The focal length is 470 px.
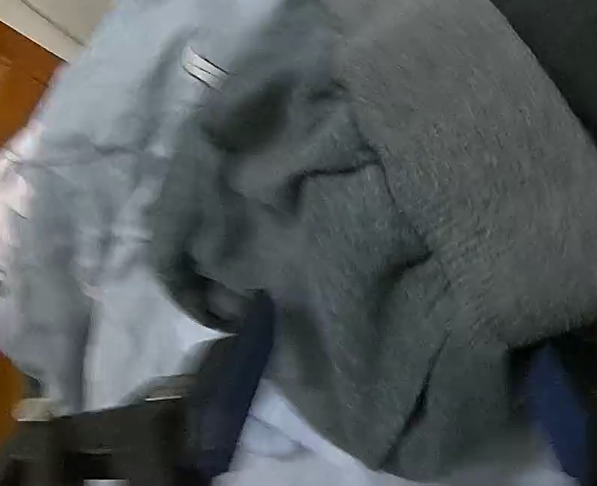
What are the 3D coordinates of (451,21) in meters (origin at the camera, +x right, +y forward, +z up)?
(0.032, 0.086, 0.047)

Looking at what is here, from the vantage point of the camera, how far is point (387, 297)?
107 millimetres

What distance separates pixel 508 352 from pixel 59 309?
1.790 feet

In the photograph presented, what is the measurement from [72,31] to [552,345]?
1903 mm

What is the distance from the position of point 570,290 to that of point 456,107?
43mm

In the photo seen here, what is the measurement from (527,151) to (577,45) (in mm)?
23

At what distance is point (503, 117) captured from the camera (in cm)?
8.1

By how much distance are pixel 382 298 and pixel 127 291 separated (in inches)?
15.02

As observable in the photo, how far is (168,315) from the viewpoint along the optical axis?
16.25 inches

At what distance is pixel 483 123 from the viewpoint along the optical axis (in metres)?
0.083

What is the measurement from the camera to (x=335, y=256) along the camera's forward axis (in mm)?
106

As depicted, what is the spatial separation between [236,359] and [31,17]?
178.6 centimetres

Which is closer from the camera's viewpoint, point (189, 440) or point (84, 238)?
point (189, 440)

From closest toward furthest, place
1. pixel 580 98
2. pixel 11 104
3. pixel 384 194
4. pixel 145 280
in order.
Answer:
1. pixel 580 98
2. pixel 384 194
3. pixel 145 280
4. pixel 11 104

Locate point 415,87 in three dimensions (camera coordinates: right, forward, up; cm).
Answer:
(2.4, 9.0, 3.3)

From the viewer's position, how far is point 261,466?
0.265 meters

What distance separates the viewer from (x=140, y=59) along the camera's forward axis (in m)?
0.462

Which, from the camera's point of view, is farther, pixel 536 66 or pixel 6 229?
pixel 6 229

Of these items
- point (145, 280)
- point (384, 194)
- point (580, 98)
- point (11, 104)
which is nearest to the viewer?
point (580, 98)

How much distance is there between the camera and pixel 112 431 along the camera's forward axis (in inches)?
2.90

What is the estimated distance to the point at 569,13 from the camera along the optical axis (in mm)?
69

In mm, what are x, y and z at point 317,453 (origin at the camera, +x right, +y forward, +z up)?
(6, 236, -116)

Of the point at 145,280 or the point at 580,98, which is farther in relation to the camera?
the point at 145,280
